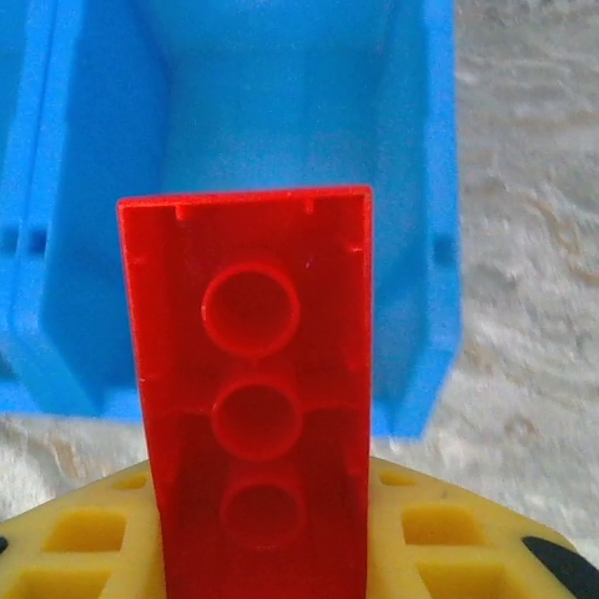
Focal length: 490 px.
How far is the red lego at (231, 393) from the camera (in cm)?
6.4
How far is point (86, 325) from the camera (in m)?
0.21
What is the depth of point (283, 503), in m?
0.07
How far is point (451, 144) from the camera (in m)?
0.16
